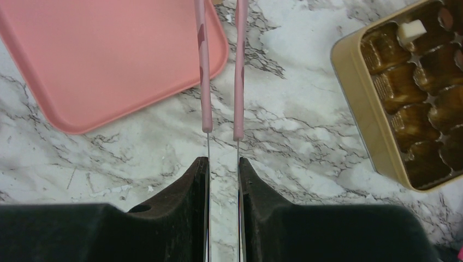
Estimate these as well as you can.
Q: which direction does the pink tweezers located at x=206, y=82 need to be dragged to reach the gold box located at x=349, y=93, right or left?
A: right
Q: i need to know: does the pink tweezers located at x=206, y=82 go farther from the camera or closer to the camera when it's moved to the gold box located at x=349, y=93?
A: farther
